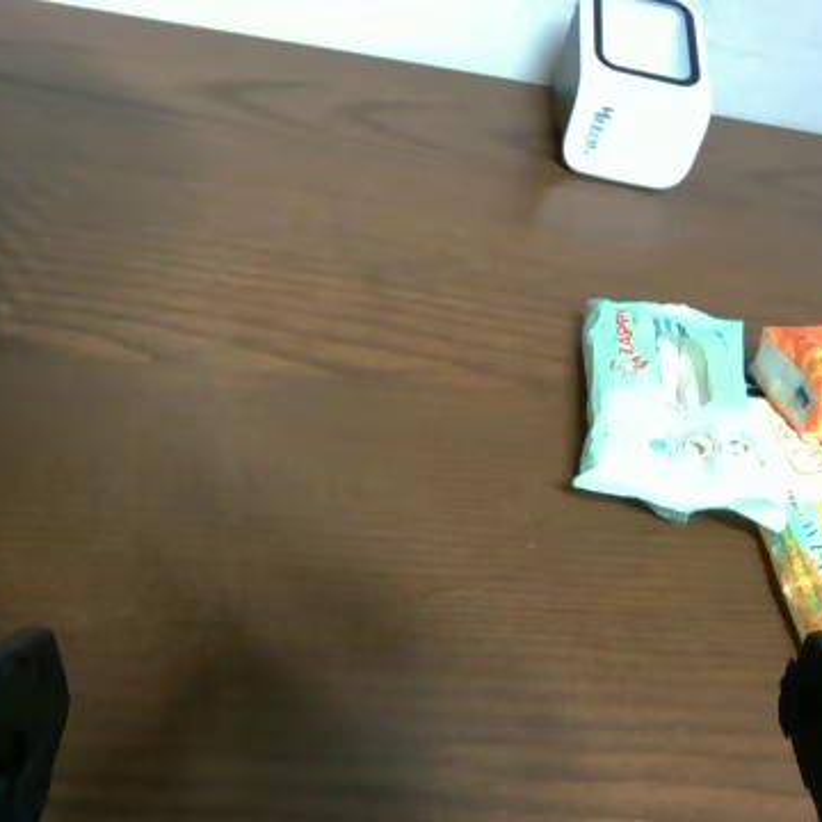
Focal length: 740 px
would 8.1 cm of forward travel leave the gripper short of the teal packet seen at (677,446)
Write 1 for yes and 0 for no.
1
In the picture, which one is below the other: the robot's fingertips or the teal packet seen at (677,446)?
The robot's fingertips appear below the teal packet seen at (677,446) in the picture.
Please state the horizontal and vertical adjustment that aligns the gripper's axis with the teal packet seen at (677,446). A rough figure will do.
It's 10 cm right and 7 cm down.
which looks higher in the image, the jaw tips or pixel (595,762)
In the image, the jaw tips appear higher than pixel (595,762).
